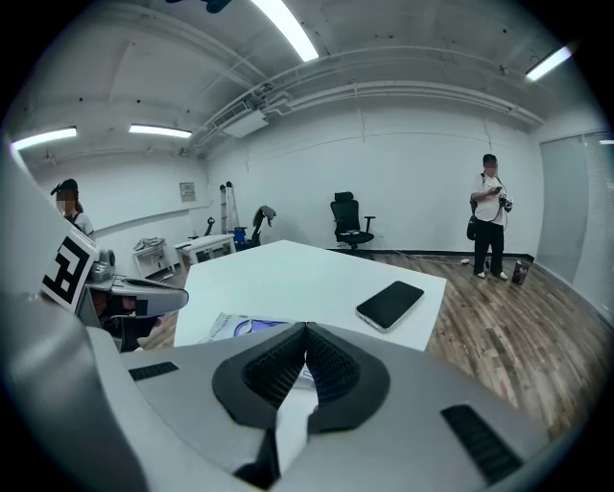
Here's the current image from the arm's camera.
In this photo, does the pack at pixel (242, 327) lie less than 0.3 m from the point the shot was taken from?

Yes

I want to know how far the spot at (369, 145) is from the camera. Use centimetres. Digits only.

201.4

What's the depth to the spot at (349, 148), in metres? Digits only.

2.149

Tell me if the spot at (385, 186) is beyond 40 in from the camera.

Yes

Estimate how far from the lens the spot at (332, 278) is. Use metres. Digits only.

0.418

